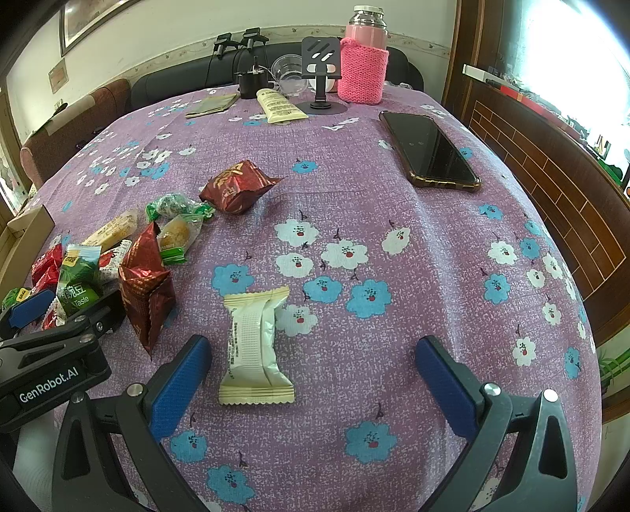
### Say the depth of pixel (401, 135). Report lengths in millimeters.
approx. 227 millimeters

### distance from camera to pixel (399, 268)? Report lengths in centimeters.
approx. 13.6 centimeters

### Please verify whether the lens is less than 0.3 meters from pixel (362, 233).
yep

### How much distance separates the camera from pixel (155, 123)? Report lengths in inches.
approx. 13.6 inches

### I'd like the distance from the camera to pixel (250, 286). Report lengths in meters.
approx. 0.134 meters

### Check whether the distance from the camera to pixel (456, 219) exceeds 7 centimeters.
yep

